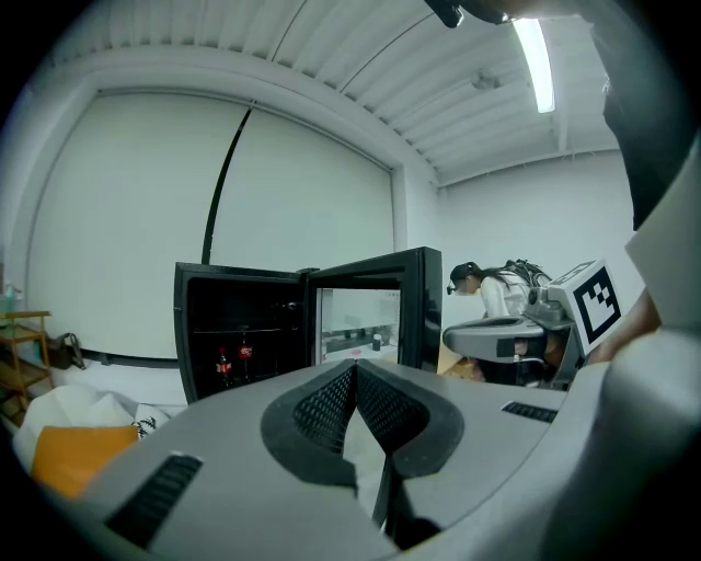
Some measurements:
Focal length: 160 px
The spot at pixel (378, 221) appears at a camera distance of one hundred seventy-five centimetres.
The actual distance between the spot at pixel (451, 155) and the spot at pixel (458, 159) is close to fifteen centimetres.
The distance separating the spot at pixel (378, 221) and the spot at pixel (319, 243) is roughly seventy-seven centimetres.
The spot at pixel (390, 138) and the spot at pixel (246, 261) sit about two hundred two centimetres from each other.
The spot at pixel (458, 159) sits one hundred eighty-four centimetres from the camera.
The depth of the spot at pixel (246, 261) is one hundred two centimetres.
